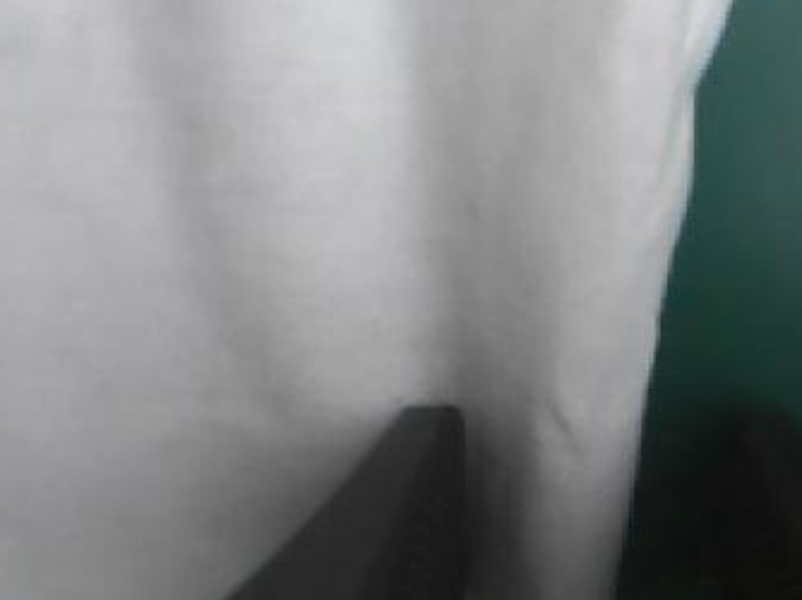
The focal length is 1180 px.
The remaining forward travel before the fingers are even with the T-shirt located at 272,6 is 1.0cm.
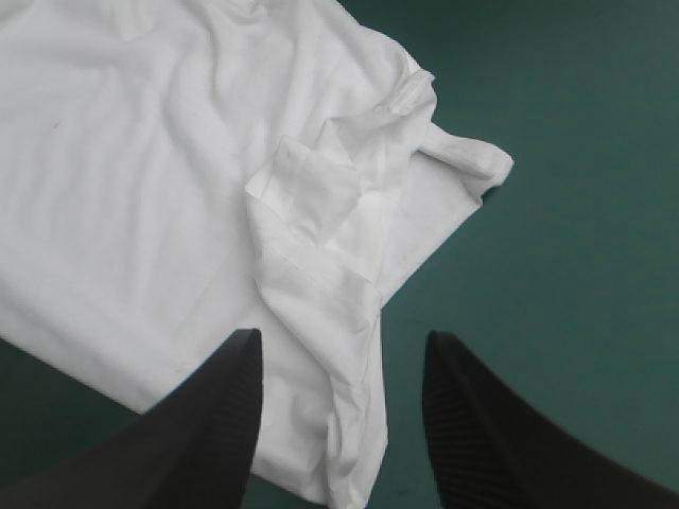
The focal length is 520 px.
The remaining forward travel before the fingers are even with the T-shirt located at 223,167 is 26.5cm.
